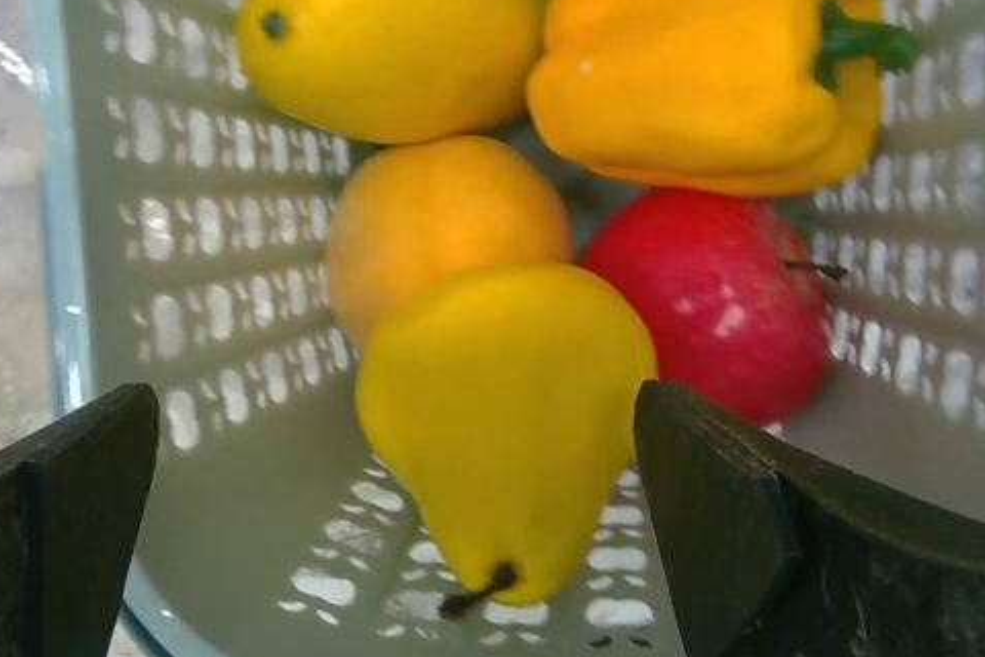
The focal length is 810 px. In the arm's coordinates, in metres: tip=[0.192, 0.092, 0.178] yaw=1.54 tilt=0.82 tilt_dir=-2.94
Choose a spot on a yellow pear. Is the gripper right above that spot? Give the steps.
Yellow pear: at (501, 407)
Spot straight below the gripper: (432, 369)
Error right in the picture ≈ 0.015 m
Error up in the picture ≈ -0.008 m
Picture right, in the arm's axes = (cos(yaw), sin(yaw)) = (cos(1.54), sin(1.54)) = (0.031, 1.000)
Picture up, in the arm's axes = (-sin(yaw), cos(yaw)) = (-1.000, 0.031)
Move = error right × picture right + error up × picture up = 0.015 × (0.031, 1.000) + (-0.008) × (-1.000, 0.031) = (0.008, 0.015) m
Goal = tip + move = (0.192, 0.092) + (0.008, 0.015) = (0.200, 0.107) m
Distance to move = √(0.008² + 0.015²) = 0.017 m
Lined up (within 0.02 m)? 0.017 < 0.02, so yes
